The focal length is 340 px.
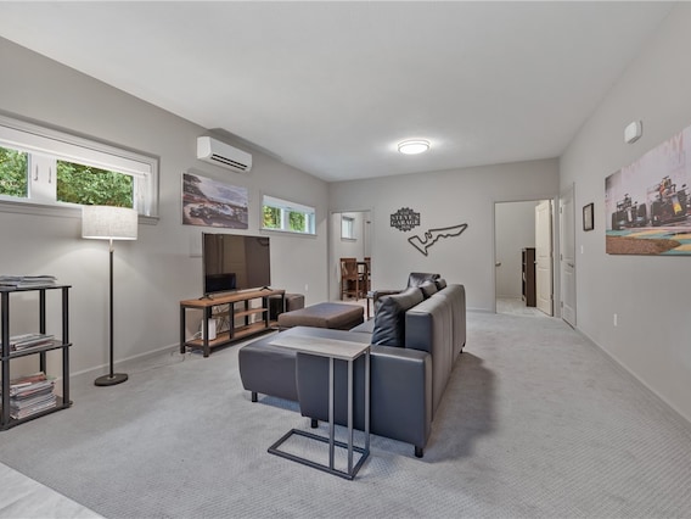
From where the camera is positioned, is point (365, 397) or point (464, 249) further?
point (464, 249)

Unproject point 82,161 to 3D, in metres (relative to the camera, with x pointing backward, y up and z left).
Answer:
(-2.86, 0.85, 2.28)

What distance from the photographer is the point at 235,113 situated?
3.72m

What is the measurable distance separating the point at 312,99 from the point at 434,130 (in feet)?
5.70

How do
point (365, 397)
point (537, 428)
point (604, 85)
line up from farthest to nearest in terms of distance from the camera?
point (604, 85), point (537, 428), point (365, 397)

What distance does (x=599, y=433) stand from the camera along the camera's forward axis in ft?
6.79

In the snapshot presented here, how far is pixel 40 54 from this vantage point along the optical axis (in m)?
2.51

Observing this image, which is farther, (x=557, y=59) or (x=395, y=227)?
(x=395, y=227)

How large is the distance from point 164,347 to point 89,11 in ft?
9.60

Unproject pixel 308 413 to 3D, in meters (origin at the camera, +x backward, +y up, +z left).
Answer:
(-2.05, -0.93, 0.23)

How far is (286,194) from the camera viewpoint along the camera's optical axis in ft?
19.0

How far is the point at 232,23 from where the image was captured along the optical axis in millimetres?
2261

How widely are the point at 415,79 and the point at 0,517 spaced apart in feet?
12.3

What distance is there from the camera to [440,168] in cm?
633

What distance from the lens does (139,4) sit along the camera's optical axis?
2058 millimetres

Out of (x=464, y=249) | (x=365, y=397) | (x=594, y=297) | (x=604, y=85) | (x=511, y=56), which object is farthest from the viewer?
(x=464, y=249)

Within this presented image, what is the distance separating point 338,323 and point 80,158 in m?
2.77

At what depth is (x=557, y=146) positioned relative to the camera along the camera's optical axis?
16.9ft

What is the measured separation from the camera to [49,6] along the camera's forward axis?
81.0 inches

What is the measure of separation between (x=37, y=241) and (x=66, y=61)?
4.75 ft

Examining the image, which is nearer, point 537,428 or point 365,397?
point 365,397

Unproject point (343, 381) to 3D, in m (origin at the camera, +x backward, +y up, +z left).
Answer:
(-1.91, -0.68, 0.01)

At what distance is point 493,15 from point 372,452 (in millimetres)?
2777
